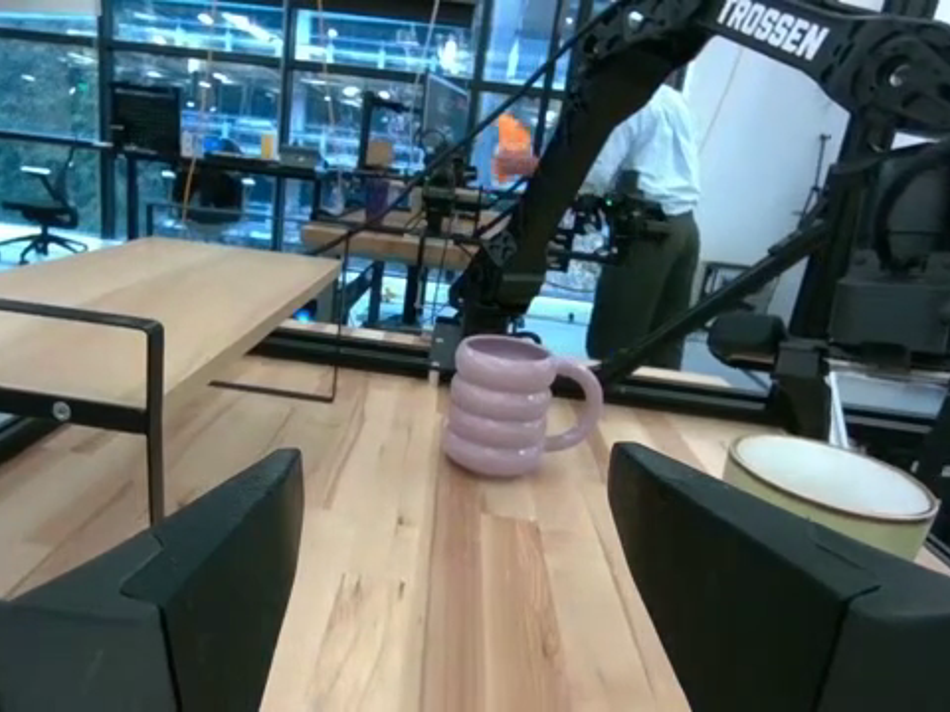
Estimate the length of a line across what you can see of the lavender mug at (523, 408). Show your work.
Real span ~ 11.5 cm
Opposite edges: (510, 476), (536, 346)
Span in pixels = sqrt((536 - 510)**2 + (476 - 346)**2) = 133 px
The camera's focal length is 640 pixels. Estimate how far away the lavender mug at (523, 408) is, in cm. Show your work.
Depth = focal length * real span / span in pixels = 640 * 11.5 / 133 = 55.3 cm
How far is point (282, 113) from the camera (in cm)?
398.0
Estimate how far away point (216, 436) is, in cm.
56.7
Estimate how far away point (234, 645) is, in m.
0.075
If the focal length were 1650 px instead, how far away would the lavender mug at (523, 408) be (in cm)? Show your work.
Depth = focal length * real span / span in pixels = 1650 * 11.5 / 133 = 142.7 cm
